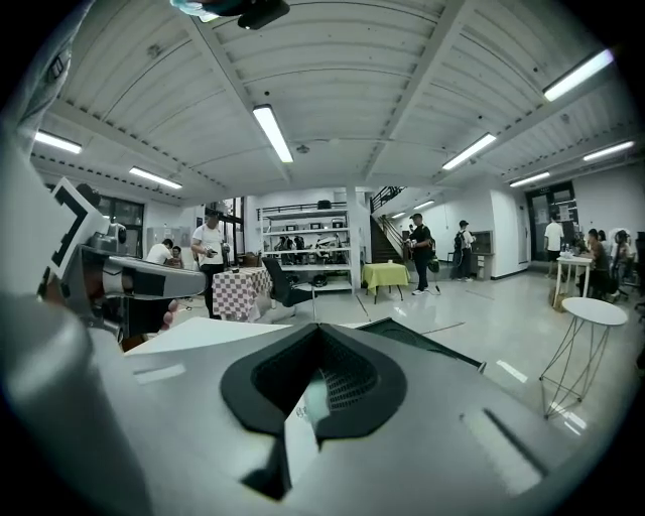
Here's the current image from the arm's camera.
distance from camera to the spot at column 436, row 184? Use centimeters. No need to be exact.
Around 349 centimeters
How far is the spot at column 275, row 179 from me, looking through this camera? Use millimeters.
Around 3674 millimeters
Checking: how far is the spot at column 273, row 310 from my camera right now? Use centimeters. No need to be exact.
Around 250 centimeters
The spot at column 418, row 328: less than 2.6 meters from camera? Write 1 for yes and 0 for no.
1
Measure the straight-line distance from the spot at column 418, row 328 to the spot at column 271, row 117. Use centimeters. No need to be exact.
Around 307 centimeters
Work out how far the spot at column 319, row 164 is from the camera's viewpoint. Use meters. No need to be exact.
Around 3.09 meters
